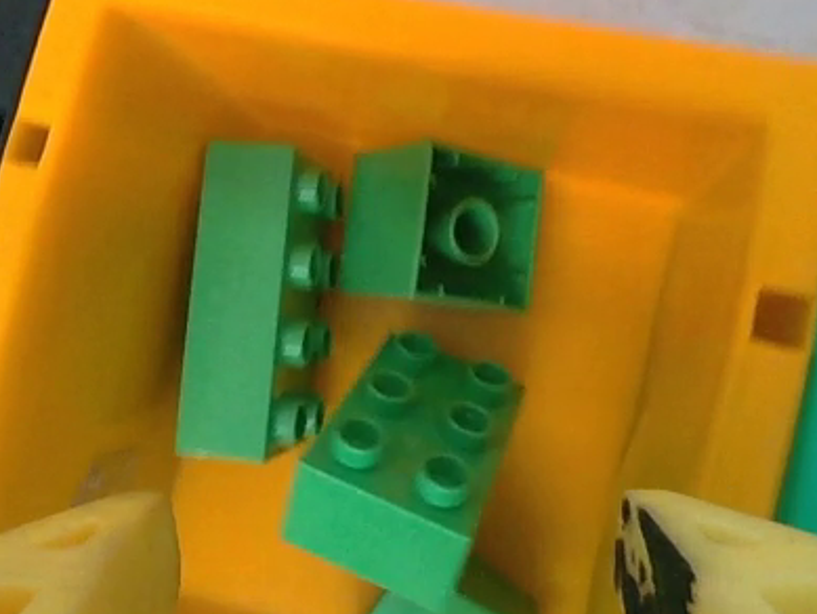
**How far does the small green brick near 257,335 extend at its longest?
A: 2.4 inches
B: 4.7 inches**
A

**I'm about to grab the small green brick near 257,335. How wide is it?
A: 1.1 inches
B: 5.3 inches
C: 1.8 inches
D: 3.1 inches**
A

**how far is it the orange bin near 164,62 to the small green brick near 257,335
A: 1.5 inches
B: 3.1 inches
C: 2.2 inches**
C

